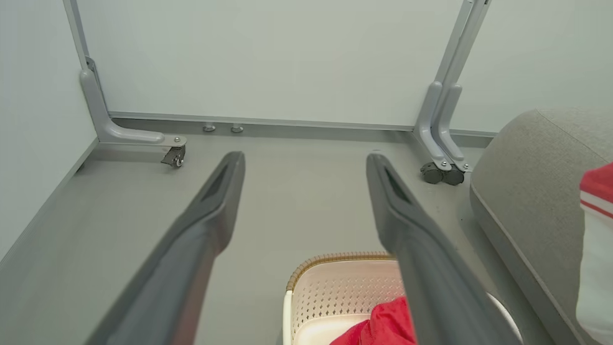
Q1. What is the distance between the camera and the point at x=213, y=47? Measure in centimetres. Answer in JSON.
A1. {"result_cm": 74.6}

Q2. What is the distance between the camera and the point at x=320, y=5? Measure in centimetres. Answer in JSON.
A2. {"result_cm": 71.9}

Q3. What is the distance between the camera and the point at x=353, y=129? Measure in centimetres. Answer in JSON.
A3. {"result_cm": 106.3}

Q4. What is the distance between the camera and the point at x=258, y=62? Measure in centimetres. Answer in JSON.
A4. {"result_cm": 78.8}

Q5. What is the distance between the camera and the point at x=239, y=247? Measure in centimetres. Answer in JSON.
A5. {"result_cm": 65.0}

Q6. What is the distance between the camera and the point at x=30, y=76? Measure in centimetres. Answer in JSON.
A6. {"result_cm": 47.6}

